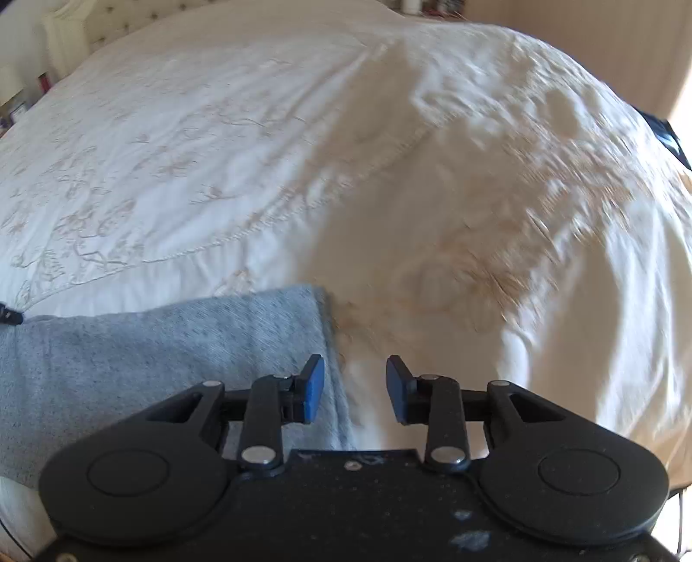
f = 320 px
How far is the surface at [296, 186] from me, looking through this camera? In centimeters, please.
Maybe 31.8cm.
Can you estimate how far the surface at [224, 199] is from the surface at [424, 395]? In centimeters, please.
approx 30.9cm
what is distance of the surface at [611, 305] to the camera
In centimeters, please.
The surface at [611, 305] sits about 12.9cm away.
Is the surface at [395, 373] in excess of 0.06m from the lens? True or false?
true
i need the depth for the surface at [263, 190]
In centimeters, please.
About 32.4cm.
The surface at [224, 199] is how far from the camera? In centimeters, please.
32.0cm from the camera.
